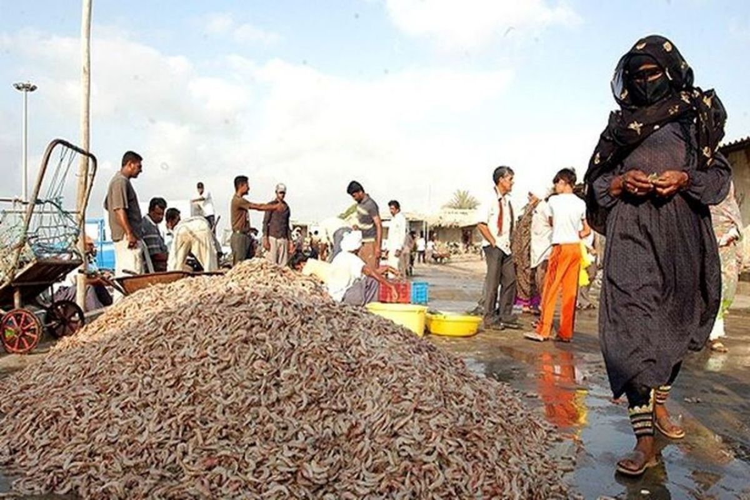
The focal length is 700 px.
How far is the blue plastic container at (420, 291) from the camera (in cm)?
1106.2
